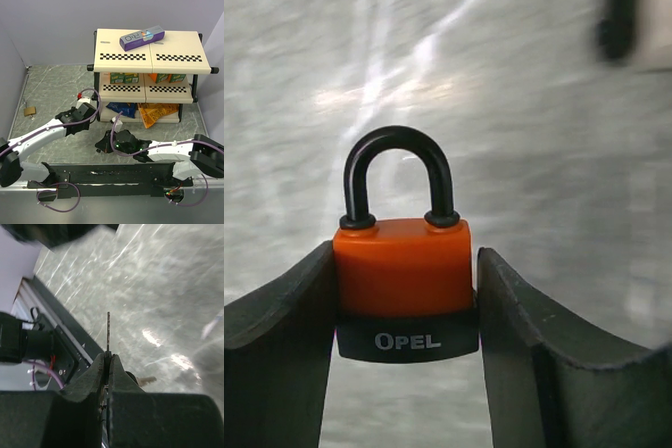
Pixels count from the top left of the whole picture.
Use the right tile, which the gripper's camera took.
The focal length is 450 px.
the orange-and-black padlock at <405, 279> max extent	7.1 cm
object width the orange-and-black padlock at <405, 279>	4.1 cm
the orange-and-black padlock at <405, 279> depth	13.1 cm
